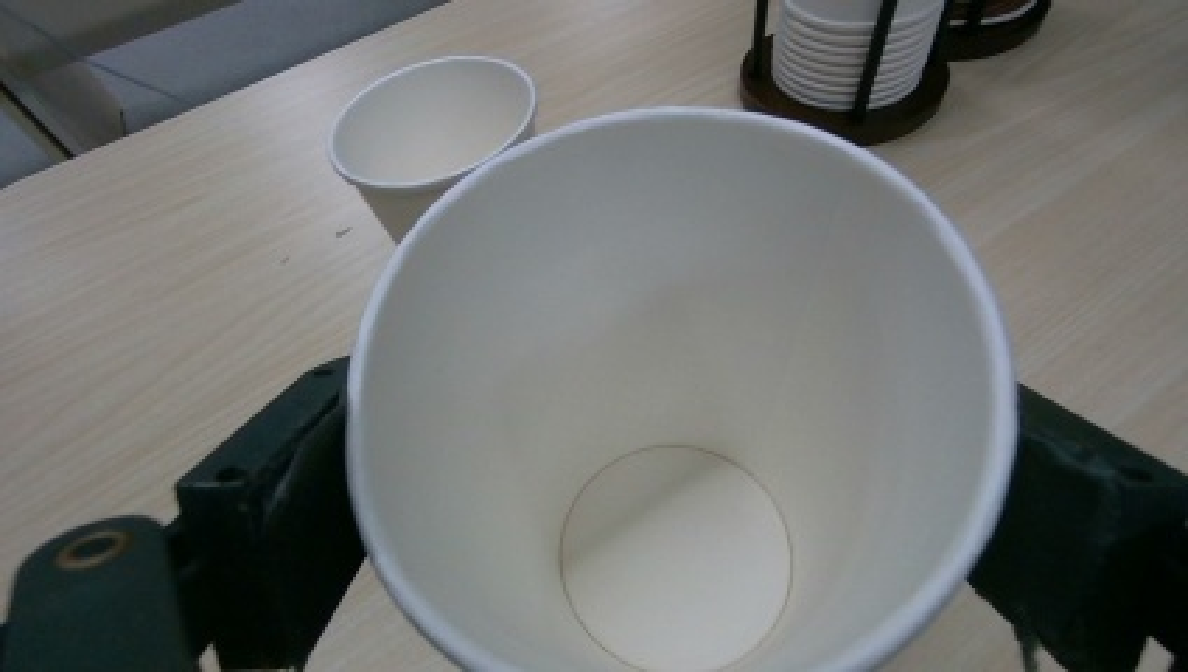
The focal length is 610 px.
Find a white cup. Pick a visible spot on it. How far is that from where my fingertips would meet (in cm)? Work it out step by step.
Where the fingertips would meet: at (646, 376), depth ≈ 11.4 cm
White cup: at (682, 387), depth ≈ 14.3 cm
Ahead = object depth − fingertip depth = 14.3 − 11.4 = 2.9 cm
Right of the fingertips ≈ 1.1 cm
Down from the fingertips ≈ 0.5 cm
Distance = √(ahead² + right² + down²) = √(2.9² + 1.1² + 0.5²) = 3.1 cm
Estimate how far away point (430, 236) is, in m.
0.083
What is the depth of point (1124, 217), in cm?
26.0
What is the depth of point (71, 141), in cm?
126.0
